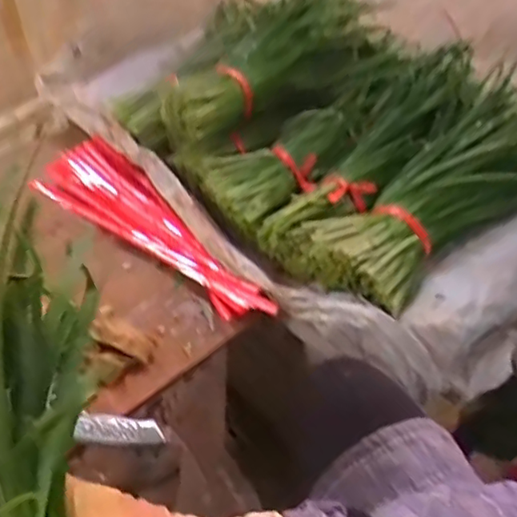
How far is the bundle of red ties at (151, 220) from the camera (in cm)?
67.9
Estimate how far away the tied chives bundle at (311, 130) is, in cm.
75.3
